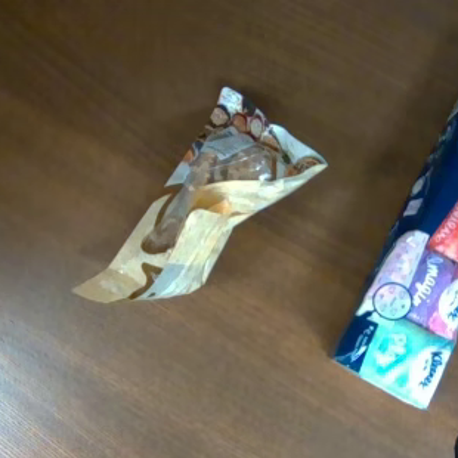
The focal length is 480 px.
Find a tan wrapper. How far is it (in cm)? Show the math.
Location: (244, 164)
Endpoints: (146, 299), (275, 126)
Apparent size = √((275 − 146)² + (299 − 126)²) = 216 px
Actual size ≈ 16.8 cm
Distance from the camera = focal length × actual size / apparent size = 480 × 16.8 / 216 = 37.3 cm
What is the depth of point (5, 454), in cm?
41.9
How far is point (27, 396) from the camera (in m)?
0.42
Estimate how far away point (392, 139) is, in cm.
41.8
